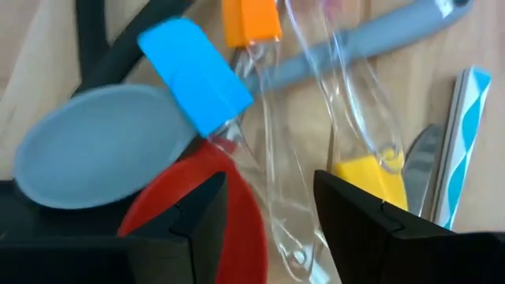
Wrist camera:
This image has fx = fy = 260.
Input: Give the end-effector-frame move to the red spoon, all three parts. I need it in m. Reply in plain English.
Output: To get to the red spoon: 0.014 m to the left, 0.046 m down and 0.001 m back.
